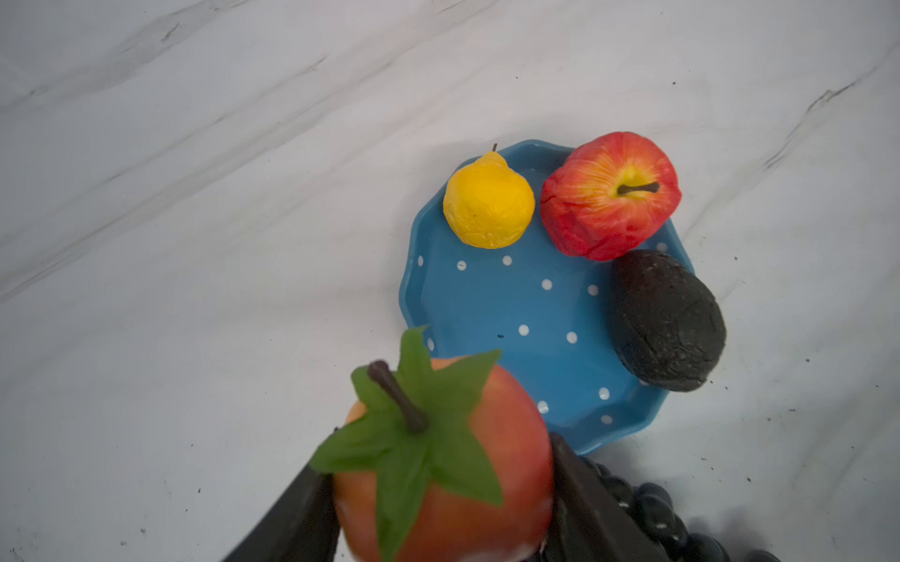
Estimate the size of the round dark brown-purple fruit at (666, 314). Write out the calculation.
True size ≈ 7.0 cm
Opposite edges: (660, 387), (672, 258)
Size in the image = √((672 − 660)² + (387 − 258)²) = 130 px
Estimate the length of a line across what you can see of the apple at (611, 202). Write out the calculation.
True size ≈ 6.1 cm
Opposite edges: (576, 149), (639, 243)
Size in the image = √((639 − 576)² + (243 − 149)²) = 113 px
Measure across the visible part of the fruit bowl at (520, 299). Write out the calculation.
True size ≈ 18.8 cm
Opposite edges: (411, 233), (662, 401)
Size in the image = √((662 − 411)² + (401 − 233)²) = 302 px
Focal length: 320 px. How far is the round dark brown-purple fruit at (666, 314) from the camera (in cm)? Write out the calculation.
Depth = focal length × true size ÷ size in the image = 320 × 7.0 ÷ 130 = 17.2 cm
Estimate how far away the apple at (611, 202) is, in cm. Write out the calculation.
Depth = focal length × true size ÷ size in the image = 320 × 6.1 ÷ 113 = 17.3 cm
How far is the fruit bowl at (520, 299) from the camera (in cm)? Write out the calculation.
Depth = focal length × true size ÷ size in the image = 320 × 18.8 ÷ 302 = 19.9 cm
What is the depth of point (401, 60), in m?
0.264
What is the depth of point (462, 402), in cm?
7.6
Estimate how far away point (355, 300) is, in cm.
23.0
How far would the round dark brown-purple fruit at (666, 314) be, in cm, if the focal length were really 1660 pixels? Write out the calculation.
Depth = focal length × true size ÷ size in the image = 1660 × 7.0 ÷ 130 = 89.4 cm
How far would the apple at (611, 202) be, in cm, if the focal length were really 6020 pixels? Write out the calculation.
Depth = focal length × true size ÷ size in the image = 6020 × 6.1 ÷ 113 = 325.0 cm
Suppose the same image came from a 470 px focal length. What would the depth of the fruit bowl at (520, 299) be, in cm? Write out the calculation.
Depth = focal length × true size ÷ size in the image = 470 × 18.8 ÷ 302 = 29.3 cm
